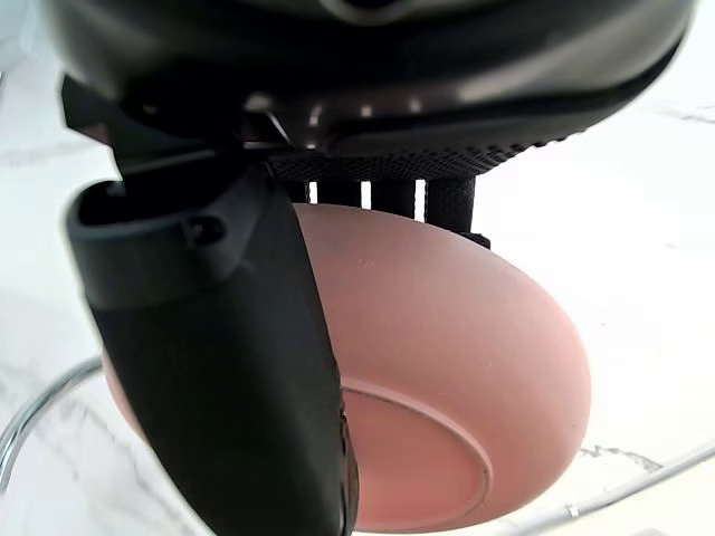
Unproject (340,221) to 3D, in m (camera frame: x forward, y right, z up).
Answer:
(0.086, -0.006, 0.013)

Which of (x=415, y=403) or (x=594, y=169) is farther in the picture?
(x=594, y=169)

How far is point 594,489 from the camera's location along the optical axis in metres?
0.332

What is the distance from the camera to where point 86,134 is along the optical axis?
0.064m

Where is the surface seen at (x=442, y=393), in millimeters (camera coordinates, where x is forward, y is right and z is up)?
(80, 18, -28)

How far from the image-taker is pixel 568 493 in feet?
1.102

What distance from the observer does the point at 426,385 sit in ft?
0.259

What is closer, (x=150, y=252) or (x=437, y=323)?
(x=150, y=252)

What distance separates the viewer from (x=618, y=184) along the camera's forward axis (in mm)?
460

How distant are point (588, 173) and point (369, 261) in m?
0.520

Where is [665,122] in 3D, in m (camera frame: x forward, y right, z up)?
(0.483, 0.427, 0.214)

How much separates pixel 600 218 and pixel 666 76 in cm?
28.0

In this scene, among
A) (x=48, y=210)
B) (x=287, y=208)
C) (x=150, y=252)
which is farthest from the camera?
(x=48, y=210)

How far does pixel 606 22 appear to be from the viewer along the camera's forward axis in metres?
0.041

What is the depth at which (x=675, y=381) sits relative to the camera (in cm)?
35.5

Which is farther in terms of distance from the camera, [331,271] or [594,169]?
[594,169]

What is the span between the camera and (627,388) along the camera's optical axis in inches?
14.25

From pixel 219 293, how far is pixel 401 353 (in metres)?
0.045

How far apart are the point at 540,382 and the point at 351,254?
56 mm

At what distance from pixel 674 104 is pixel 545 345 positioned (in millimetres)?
630

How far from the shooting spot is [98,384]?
19.31 inches

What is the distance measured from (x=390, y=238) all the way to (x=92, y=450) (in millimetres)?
586

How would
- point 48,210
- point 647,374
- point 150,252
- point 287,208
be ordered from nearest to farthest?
point 150,252 < point 287,208 < point 647,374 < point 48,210
